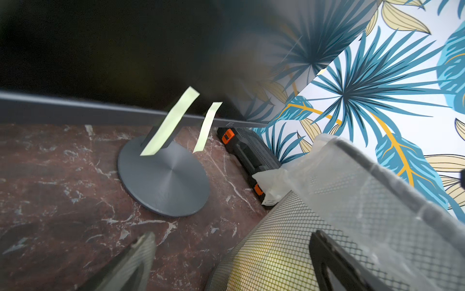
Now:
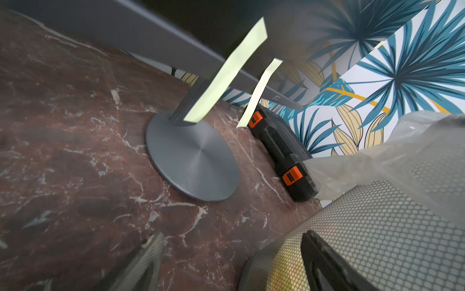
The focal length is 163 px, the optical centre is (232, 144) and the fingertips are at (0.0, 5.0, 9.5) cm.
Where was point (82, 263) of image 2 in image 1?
[56, 280]
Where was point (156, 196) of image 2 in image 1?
[127, 216]
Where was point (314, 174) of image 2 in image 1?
[261, 185]
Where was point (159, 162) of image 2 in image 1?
[130, 185]
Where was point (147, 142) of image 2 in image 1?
[119, 168]
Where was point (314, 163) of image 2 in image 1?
[259, 176]
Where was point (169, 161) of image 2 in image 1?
[140, 183]
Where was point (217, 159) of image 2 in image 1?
[188, 177]
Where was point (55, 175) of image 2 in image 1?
[30, 206]
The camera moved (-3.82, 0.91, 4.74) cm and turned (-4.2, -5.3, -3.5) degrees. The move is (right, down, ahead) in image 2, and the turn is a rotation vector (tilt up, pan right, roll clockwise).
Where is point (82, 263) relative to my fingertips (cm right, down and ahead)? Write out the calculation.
Match in image 1: (56, 280)
Lens distortion: small, but non-square pixels can throw off triangulation
Depth ~ 13.6 cm
Right of the camera ~ -12.6 cm
Down from the camera ~ 9.3 cm
Offset = (right, down, depth) - fingertips = (-12.6, 9.3, 13.6) - (0.0, 5.0, 9.5) = (-12.6, 4.3, 4.1) cm
Between the fingers? no
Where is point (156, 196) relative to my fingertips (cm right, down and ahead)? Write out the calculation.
Match in image 1: (127, 216)
Lens distortion: small
With the camera's turn undone = (127, 216) rotated by (4.2, 5.3, 3.5) degrees = (146, 193)
Disparity in x = 146 - 156 = -10 px
Pixels from centre = 146 - 232 = -86 px
Depth = (focal length * move right - pixels from centre * move ahead) / disparity = (163 * (-3.82) - (-86) * 4.74) / (-10) = (-622.66 - (-407.64)) / (-10) = -215.02 / (-10) = 21.5 cm
Right of the camera ~ -9.9 cm
Down from the camera ~ 6.4 cm
Offset = (right, down, depth) - fingertips = (-9.9, 6.4, 21.5) - (0.0, 5.0, 9.5) = (-9.9, 1.4, 12.0) cm
Between the fingers? no
